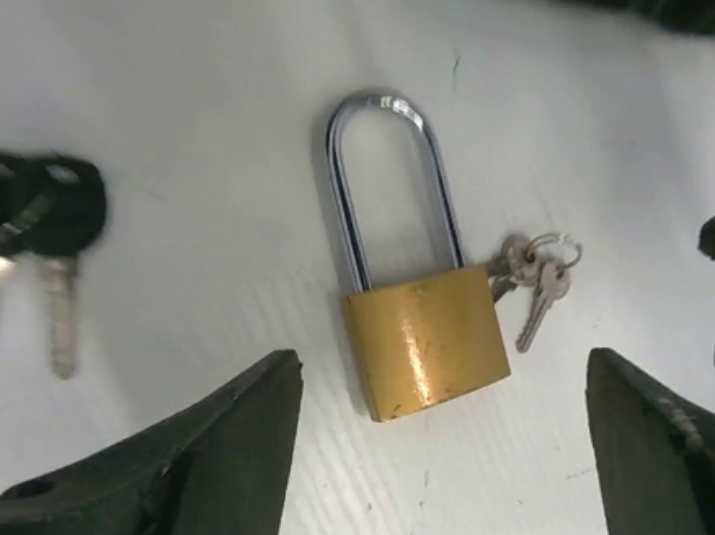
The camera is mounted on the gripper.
> Of the lock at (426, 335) and the key at (552, 286), which is nearer to your fingertips? Tell me briefly.
The nearer one: the lock.
